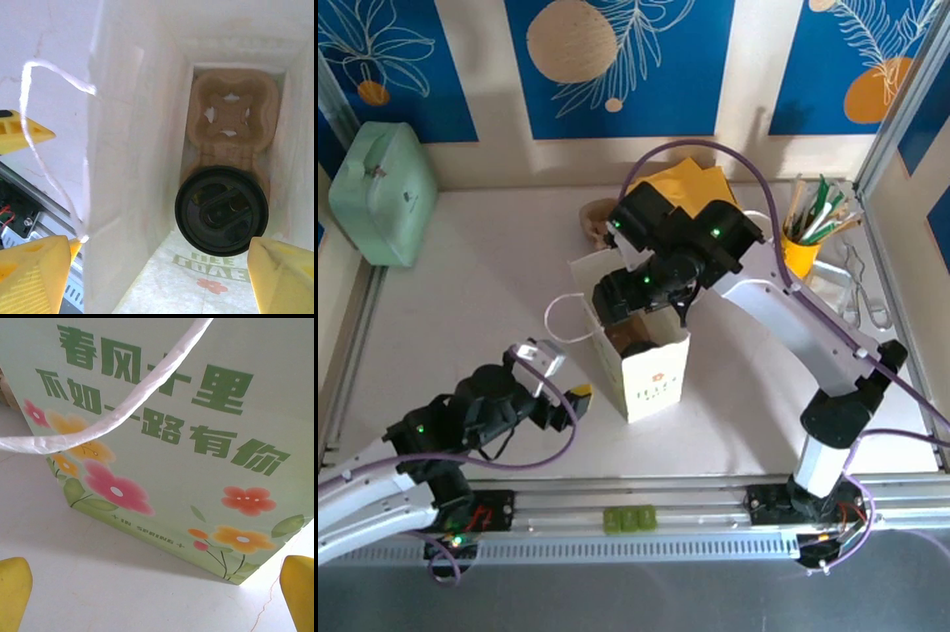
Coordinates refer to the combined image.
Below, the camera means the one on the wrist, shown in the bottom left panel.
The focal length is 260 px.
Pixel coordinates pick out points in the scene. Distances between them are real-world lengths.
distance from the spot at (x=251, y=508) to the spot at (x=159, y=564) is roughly 14.8 centimeters
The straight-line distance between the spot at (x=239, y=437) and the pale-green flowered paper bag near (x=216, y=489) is 4.3 centimeters.
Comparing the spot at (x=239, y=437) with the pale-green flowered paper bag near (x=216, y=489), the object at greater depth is the pale-green flowered paper bag near (x=216, y=489).
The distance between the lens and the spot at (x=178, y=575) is 26.3 centimeters.
